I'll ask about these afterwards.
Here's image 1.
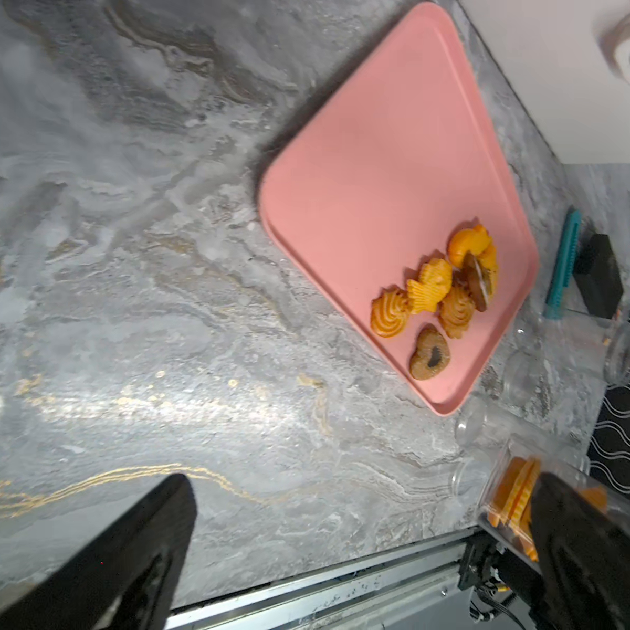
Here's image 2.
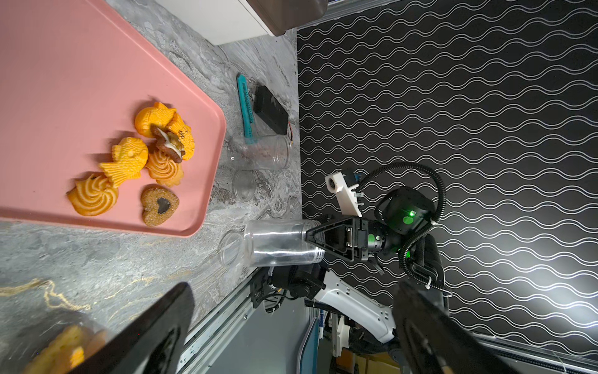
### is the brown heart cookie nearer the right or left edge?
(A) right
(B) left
(B)

